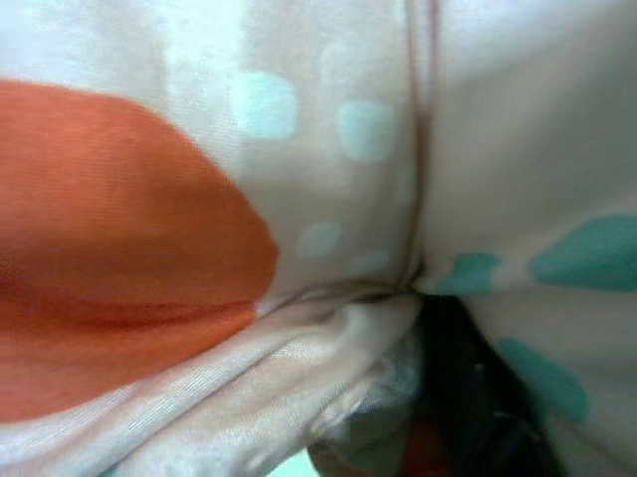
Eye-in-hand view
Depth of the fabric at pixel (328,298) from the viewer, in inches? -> The fabric at pixel (328,298) sits about 3.0in away.
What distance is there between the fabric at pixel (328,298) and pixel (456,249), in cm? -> roughly 2.5cm
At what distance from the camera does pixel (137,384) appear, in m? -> I'd say 0.065m.
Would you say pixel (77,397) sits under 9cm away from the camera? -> Yes
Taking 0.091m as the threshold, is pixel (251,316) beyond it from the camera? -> No
